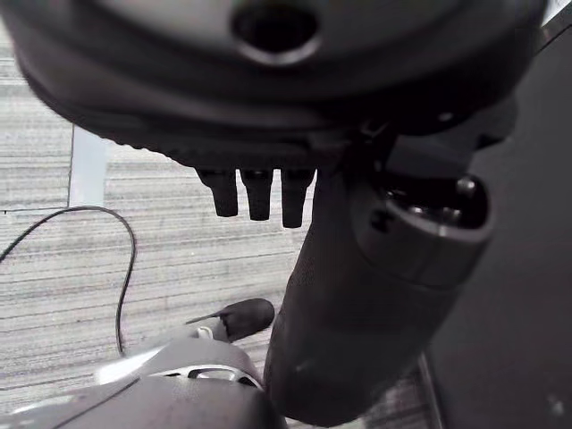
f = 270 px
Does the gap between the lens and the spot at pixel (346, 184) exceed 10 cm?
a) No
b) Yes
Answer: a
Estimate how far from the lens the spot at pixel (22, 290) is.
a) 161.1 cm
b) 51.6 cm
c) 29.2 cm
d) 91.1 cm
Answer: b
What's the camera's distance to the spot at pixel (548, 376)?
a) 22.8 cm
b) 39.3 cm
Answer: a
